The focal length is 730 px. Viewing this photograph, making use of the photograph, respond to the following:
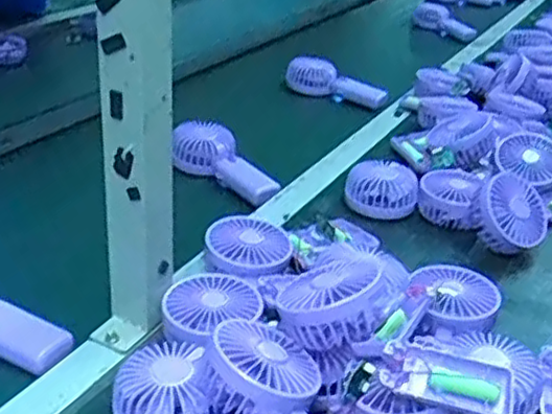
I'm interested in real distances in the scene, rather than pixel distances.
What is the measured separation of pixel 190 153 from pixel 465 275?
0.431 metres

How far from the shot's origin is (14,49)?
142.5 centimetres

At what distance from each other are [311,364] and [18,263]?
376mm

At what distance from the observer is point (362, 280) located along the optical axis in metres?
0.574

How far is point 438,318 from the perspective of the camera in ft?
2.126

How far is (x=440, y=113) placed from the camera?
1105 mm

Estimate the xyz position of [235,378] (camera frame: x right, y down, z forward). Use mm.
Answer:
(-28, 119, 506)

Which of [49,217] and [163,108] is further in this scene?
[49,217]

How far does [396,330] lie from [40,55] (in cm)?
110.5

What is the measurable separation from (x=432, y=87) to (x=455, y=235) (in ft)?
1.494

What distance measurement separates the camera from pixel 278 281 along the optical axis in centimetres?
70.2

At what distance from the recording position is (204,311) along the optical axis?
2.104 feet

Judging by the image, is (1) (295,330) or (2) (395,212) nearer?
(1) (295,330)

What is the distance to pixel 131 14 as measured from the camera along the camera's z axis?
53.6cm

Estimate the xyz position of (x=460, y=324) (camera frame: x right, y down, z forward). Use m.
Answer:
(0.163, 0.104, 0.642)

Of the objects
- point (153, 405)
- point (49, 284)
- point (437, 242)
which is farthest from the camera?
point (437, 242)

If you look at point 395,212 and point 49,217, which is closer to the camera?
point 49,217

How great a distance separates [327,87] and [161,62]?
0.772 meters

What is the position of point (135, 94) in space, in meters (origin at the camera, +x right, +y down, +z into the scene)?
(-0.106, -0.085, 0.560)

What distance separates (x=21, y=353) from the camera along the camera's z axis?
62.2cm

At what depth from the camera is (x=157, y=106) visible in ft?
1.893

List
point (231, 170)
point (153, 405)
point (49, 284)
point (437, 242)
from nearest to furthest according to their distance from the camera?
1. point (153, 405)
2. point (49, 284)
3. point (437, 242)
4. point (231, 170)

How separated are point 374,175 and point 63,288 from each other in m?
0.383
